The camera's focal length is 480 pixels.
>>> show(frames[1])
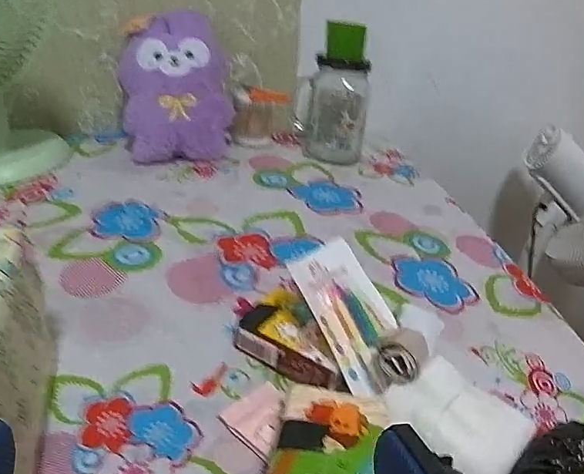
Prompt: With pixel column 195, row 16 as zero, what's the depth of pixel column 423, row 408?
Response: -0.363 meters

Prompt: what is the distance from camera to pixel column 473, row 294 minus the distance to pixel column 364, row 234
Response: -0.067 meters

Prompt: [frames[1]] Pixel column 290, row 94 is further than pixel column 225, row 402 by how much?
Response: 0.449 meters

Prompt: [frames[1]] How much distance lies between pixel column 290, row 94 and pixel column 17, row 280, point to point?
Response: 0.582 meters

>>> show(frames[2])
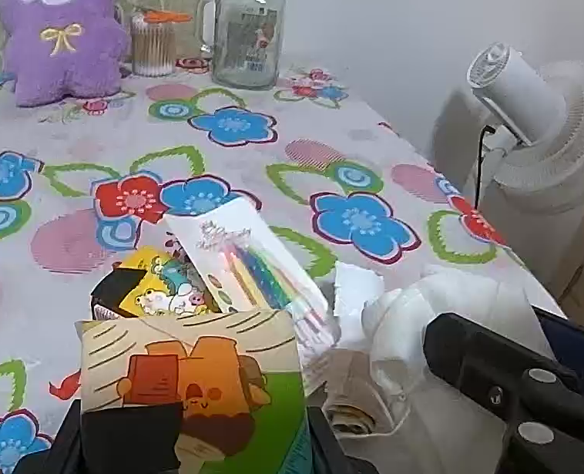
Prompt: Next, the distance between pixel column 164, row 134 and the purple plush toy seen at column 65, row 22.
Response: 0.177 meters

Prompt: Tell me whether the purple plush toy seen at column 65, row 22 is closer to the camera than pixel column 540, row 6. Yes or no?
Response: Yes

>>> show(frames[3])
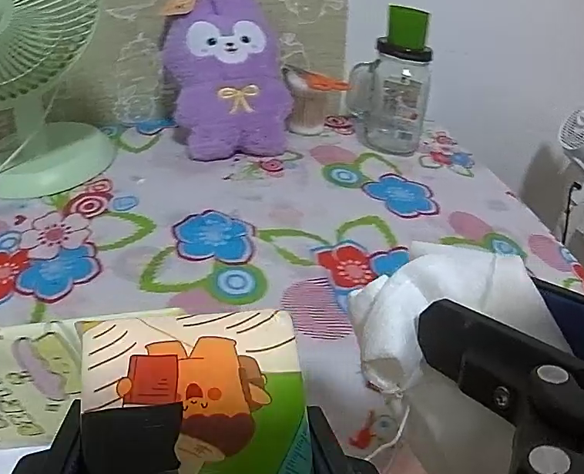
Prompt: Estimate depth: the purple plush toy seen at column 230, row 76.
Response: 0.511 meters

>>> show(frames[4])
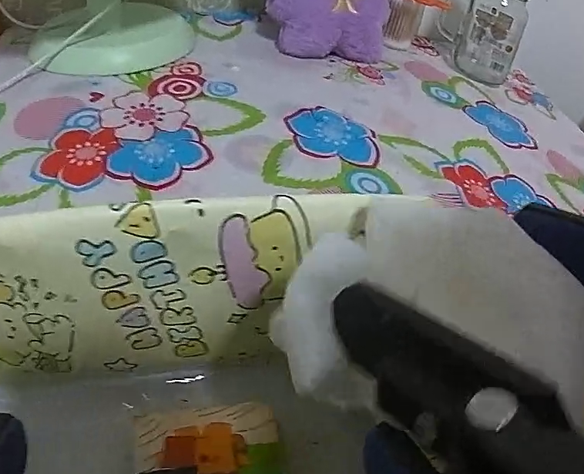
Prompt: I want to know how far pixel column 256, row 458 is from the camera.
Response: 0.147 meters

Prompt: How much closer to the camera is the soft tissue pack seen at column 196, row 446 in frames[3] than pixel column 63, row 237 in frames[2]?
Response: 0.192 meters

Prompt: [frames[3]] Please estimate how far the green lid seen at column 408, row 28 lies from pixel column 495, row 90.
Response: 0.323 meters

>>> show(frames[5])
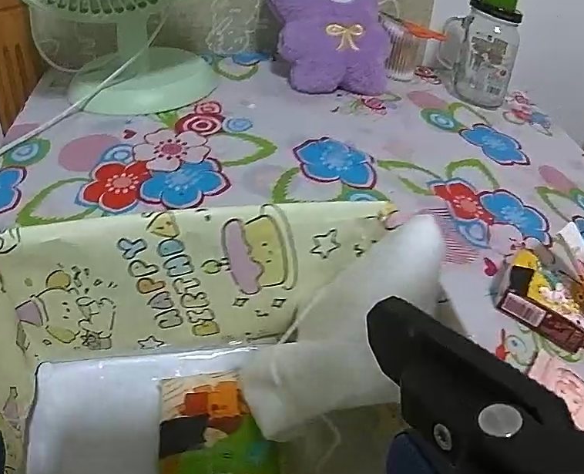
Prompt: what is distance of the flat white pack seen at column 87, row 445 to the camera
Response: 0.196 meters

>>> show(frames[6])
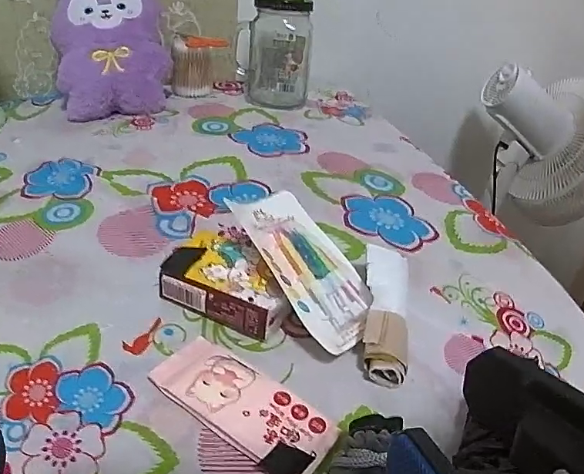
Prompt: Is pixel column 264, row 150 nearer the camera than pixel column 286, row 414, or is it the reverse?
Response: Pixel column 286, row 414

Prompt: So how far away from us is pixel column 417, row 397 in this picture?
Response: 0.239 meters

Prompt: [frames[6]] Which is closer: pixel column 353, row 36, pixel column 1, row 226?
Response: Pixel column 1, row 226

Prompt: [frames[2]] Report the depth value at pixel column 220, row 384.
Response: 0.099 meters

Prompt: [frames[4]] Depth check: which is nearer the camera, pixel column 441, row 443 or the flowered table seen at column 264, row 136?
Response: Pixel column 441, row 443

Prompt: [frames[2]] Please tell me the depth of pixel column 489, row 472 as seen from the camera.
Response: 0.117 meters

